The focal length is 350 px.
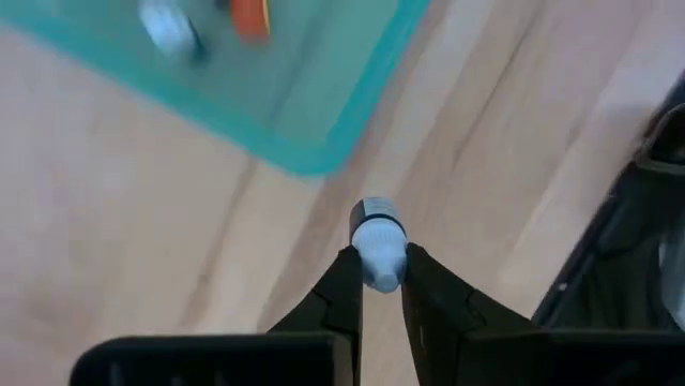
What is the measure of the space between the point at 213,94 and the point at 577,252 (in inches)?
10.72

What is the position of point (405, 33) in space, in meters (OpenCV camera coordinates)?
(0.037, -0.100, 0.213)

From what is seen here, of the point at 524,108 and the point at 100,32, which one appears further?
the point at 524,108

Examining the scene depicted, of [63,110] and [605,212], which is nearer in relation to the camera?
[63,110]

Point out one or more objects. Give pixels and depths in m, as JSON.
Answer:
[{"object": "small white-capped bottle", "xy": [377, 241], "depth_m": 0.098}]

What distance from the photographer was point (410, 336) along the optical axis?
3.55 inches

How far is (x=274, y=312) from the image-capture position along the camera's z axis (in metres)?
0.24

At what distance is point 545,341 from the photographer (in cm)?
3.8

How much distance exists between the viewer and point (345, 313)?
0.07 metres

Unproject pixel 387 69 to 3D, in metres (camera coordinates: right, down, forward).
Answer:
(0.027, -0.079, 0.216)

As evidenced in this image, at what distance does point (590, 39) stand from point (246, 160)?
0.794 ft

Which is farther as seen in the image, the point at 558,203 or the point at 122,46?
the point at 558,203

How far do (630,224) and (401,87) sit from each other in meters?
0.20

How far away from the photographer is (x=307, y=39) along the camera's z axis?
20.9 cm

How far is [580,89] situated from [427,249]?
152mm

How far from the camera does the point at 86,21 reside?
0.644 feet

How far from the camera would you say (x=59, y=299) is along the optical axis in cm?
21.6

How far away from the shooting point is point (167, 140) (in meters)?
0.21
